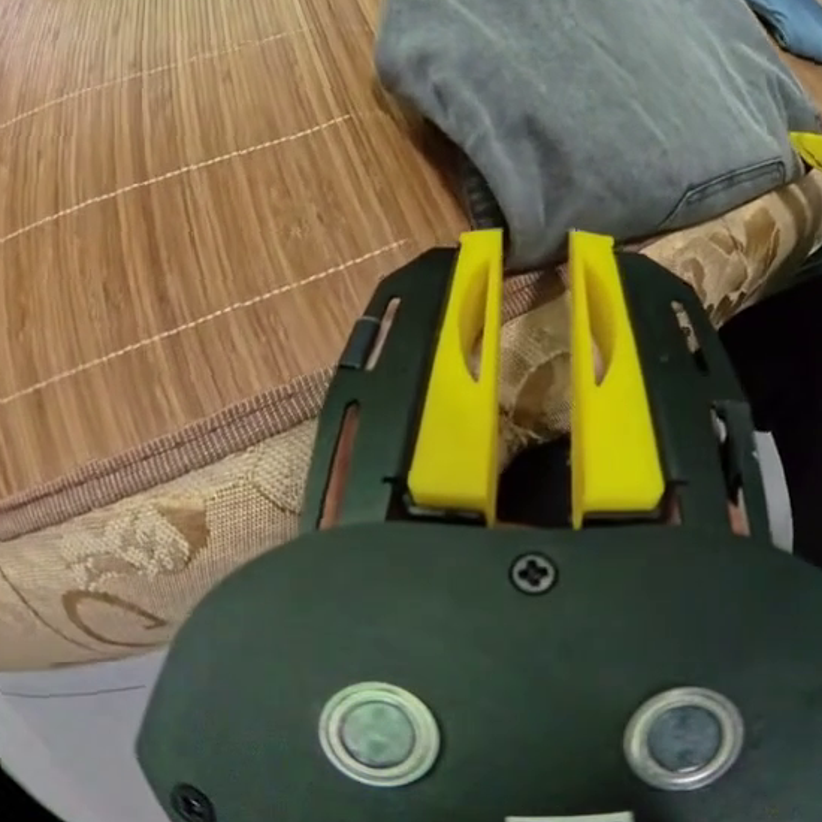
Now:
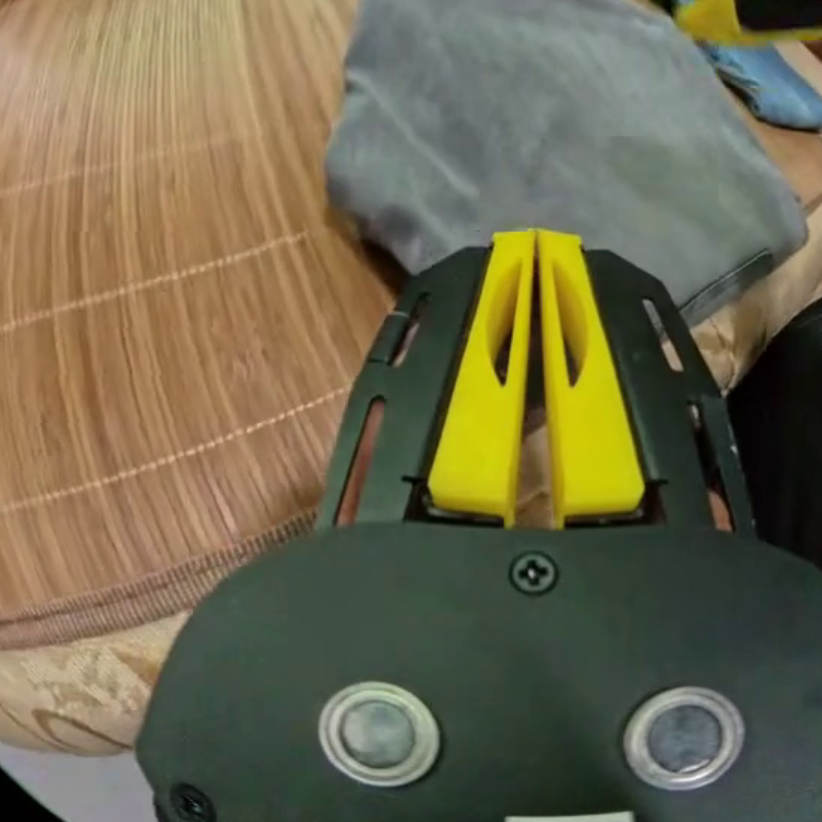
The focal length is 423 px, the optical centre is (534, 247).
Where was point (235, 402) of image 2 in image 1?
[290, 259]
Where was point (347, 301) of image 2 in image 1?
[392, 174]
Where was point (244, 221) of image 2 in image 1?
[297, 107]
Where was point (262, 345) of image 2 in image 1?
[316, 209]
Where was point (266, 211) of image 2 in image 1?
[317, 97]
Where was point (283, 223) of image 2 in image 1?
[332, 107]
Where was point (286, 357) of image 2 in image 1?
[338, 219]
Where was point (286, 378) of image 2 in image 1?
[337, 238]
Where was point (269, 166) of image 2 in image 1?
[319, 61]
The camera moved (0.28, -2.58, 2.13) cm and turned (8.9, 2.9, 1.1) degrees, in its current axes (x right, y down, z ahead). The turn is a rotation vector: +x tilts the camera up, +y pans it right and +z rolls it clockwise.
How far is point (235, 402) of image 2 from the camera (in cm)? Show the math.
In image 1: (290, 259)
Lens distortion: too large to triangulate
Estimated depth ≈ 12.2 cm
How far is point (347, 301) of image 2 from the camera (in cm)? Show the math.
In image 1: (392, 174)
Lens distortion: too large to triangulate
Estimated depth ≈ 16.2 cm
